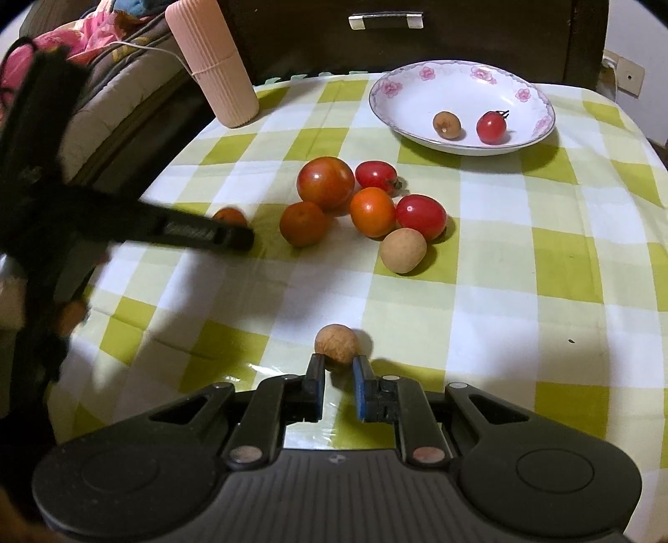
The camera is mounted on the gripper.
**Question:** Width across the tan longan, please. Report lengths in centimeters.
**Answer:** 3.1 centimetres.

**Question:** Find the depth of the floral-rimmed plate. Report lengths in centimeters.
**Answer:** 21.8 centimetres.

**Question:** Okay, the ribbed pink cylinder versus the tan longan: which one's closer to the camera?
**Answer:** The tan longan.

**Question:** Let me know the depth of the green-and-white checked tablecloth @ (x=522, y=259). Report lengths in centimeters.
**Answer:** 18.6 centimetres.

